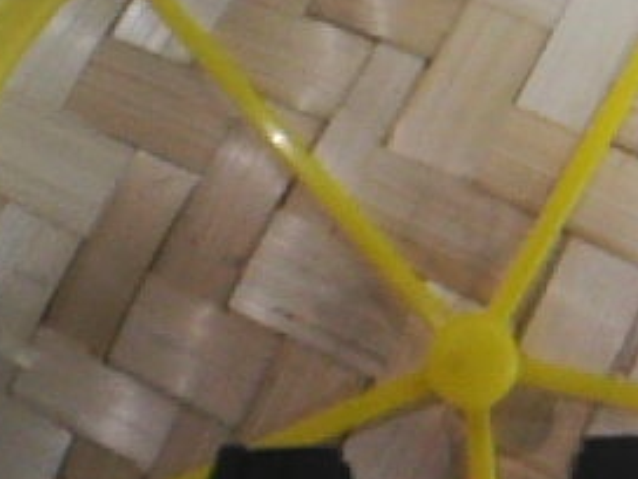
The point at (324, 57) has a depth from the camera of 7.6 inches.
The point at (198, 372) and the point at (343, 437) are 1.0 inches apart.
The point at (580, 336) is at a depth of 6.9 inches.
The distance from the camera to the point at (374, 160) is 7.3 inches.
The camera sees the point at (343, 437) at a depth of 7.0 inches.
